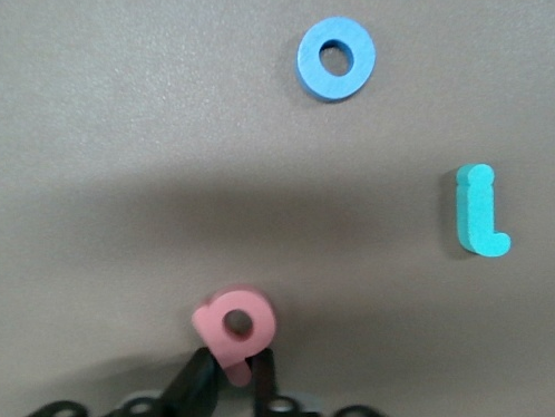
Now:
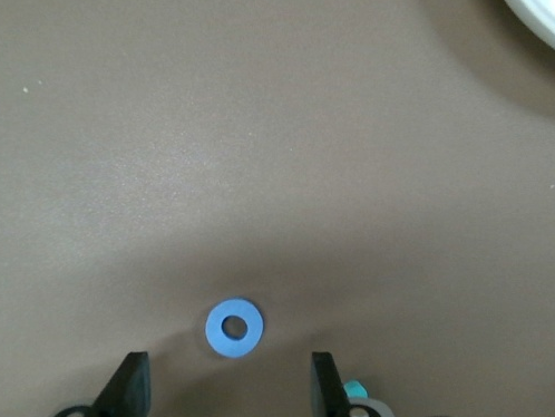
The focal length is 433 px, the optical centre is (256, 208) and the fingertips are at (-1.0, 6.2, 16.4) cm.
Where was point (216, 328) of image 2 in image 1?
[312, 55]
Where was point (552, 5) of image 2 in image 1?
out of view
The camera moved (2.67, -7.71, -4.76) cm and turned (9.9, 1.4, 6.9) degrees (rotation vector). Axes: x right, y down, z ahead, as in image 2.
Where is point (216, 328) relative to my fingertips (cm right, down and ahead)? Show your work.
In image 1: (312, 55)
Lens distortion: small
Corrected for the turn = (312, 55) rotated by (-9.9, -1.4, -6.9) degrees = (285, 131)
Parallax in y = 131 - 328 = -197 px
Pixels from centre = 131 - 208 = -77 px
Depth = (focal length × move down - pixels from centre × move ahead) / parallax = (433 × (-7.71) - (-77) × (-4.76)) / (-197) = (-3338.43 - 366.52) / (-197) = -3704.95 / (-197) = 18.8 cm
Right of the camera = (x - centre x) × depth / focal length = (216 - 256) × 18.8 / 433 = -1.7 cm
Down from the camera = (y - centre y) × depth / focal length = (328 - 208) × 18.8 / 433 = 5.2 cm
From the fingertips = (right, down, depth) - fingertips = (-1.7, 5.2, 18.8) - (-1.0, 6.2, 16.4) = (-0.7, -1.0, 2.4) cm
If I closed now, would that point be between the fingertips? no
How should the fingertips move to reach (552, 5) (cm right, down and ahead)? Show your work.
In image 1: out of view, so can't triangulate
Estimated depth ≈ 20.6 cm
Right of the camera ≈ 14.2 cm
Down from the camera ≈ -9.8 cm
From the fingertips = (right, down, depth) - fingertips = (14.2, -9.8, 20.6) - (-1.0, 6.2, 16.4) = (15.2, -16.0, 4.2) cm
If I closed now, would that point be between the fingertips? no
